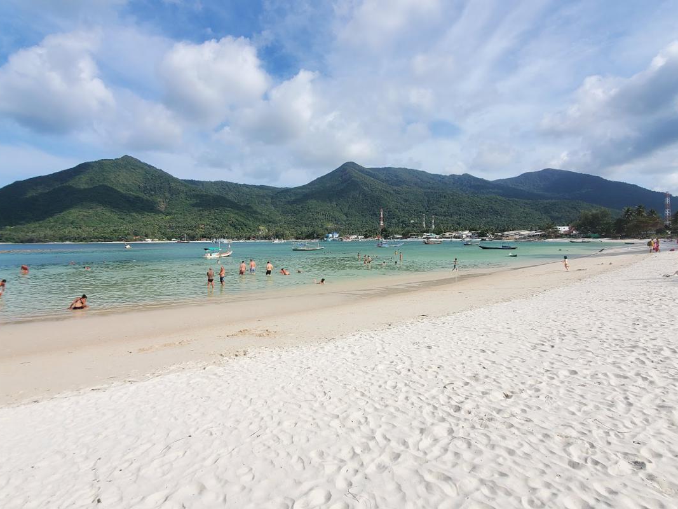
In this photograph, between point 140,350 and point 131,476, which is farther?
point 140,350

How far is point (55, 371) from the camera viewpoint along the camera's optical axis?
8673mm

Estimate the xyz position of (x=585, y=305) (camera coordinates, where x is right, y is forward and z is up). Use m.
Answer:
(7.87, 10.98, -1.61)

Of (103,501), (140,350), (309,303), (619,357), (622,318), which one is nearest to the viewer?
(103,501)

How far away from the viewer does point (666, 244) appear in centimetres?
5752

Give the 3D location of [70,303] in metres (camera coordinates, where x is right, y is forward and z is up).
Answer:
(-14.12, 19.32, -2.60)

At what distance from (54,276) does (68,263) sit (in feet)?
65.7

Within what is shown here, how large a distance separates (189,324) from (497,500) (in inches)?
513

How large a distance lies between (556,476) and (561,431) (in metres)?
0.86

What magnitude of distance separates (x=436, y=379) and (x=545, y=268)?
31532 millimetres

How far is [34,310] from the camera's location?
57.9ft

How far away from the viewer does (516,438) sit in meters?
3.78

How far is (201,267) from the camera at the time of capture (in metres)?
42.5

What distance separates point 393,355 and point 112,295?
20780mm

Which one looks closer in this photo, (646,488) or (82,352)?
(646,488)

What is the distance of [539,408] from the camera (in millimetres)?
4399

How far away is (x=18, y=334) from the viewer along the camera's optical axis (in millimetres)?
12827

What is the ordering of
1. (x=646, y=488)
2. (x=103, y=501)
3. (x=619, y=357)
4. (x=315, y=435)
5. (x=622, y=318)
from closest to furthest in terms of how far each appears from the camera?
(x=646, y=488) → (x=103, y=501) → (x=315, y=435) → (x=619, y=357) → (x=622, y=318)

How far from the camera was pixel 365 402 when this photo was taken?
202 inches

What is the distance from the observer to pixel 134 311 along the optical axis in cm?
1677

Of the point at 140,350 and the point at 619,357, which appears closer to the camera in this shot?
the point at 619,357

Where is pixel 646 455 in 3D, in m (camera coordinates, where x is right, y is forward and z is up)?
(2.96, 3.28, -1.92)

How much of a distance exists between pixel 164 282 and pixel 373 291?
16743 mm
